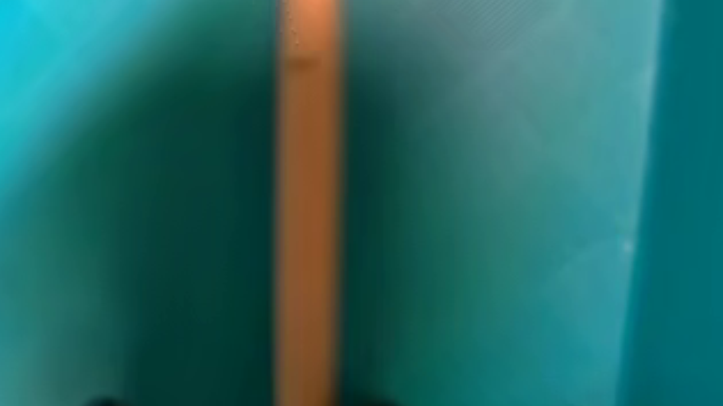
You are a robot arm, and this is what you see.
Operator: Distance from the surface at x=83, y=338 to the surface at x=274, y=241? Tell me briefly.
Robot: Best guess: 3.0 cm.
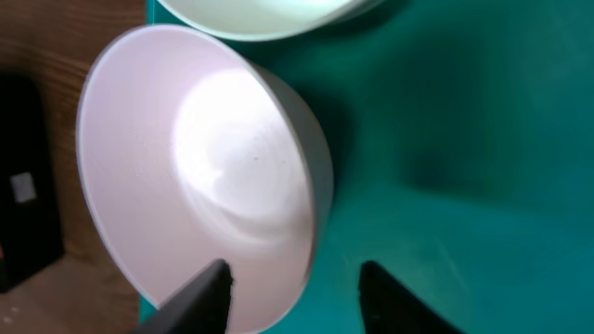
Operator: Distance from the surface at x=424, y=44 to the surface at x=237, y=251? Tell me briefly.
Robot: Best guess: 12.8 cm.
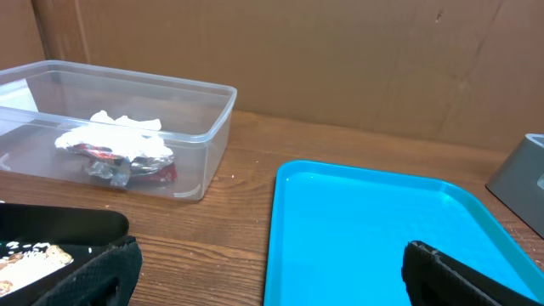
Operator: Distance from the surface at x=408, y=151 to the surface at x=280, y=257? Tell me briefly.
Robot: Best guess: 38.8 cm.
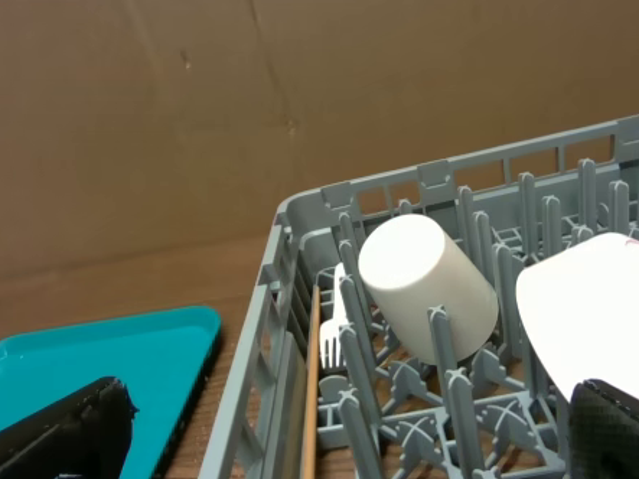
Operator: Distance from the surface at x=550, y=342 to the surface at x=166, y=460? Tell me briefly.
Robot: Best guess: 27.9 cm.
